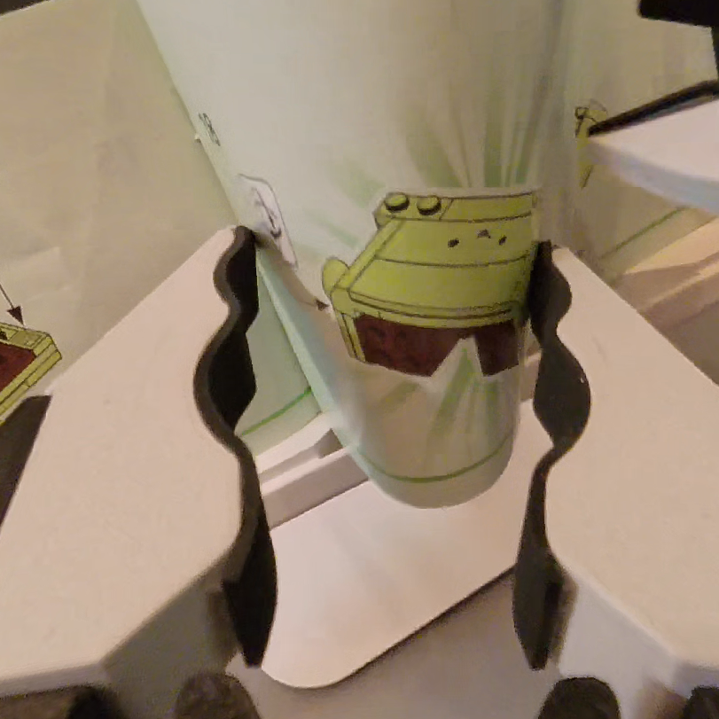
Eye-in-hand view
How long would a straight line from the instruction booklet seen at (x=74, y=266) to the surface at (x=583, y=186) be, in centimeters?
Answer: approx 12.2 cm
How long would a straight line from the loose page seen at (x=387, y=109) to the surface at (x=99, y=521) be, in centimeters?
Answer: approx 6.7 cm
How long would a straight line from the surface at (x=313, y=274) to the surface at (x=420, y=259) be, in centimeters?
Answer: approx 2.1 cm
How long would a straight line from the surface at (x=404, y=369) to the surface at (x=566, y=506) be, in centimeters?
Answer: approx 5.2 cm
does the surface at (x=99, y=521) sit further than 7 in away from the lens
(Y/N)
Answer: N.
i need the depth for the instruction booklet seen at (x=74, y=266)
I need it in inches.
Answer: Roughly 5.8 in from the viewpoint.
